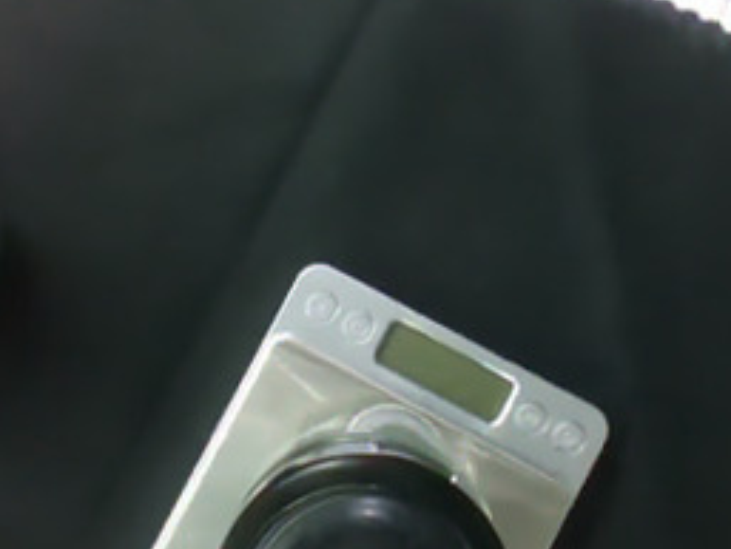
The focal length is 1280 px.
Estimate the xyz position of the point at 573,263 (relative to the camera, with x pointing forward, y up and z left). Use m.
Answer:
(0.400, 0.004, -0.065)

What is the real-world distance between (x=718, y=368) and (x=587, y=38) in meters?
0.111

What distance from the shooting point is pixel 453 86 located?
0.401 m

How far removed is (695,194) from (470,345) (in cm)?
8.5

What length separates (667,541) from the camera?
15.73 inches

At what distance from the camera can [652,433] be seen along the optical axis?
0.400 m

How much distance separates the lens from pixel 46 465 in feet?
1.315

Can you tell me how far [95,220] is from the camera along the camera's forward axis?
40.2cm

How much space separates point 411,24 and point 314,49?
0.031 m

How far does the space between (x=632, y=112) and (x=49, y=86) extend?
0.183 meters

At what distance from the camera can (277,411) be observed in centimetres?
39.0

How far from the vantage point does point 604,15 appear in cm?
40.1

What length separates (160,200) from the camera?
40.2cm

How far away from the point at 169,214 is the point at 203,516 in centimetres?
9.3

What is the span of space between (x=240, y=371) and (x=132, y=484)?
4.8 centimetres

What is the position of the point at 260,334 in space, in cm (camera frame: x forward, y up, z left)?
(40.1, -1.9, 3.3)

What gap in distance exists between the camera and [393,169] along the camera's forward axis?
1.316 ft

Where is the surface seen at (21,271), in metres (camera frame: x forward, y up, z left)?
(0.402, 0.001, 0.107)
